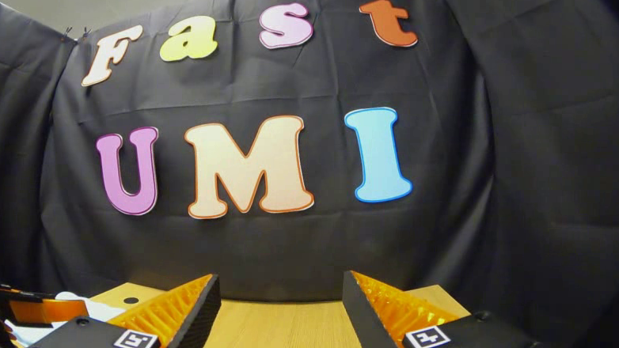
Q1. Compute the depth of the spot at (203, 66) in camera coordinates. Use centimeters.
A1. I'd say 89.9 centimeters.

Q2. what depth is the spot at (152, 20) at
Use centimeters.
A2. Depth: 100.2 centimeters.

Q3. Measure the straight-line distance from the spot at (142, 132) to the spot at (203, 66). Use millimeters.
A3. Somewhere around 399 millimeters.

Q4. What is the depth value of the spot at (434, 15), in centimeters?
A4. It's about 97.8 centimeters away.

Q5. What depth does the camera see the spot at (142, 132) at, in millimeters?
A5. Close to 758 millimeters.

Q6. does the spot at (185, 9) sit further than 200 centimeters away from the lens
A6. No

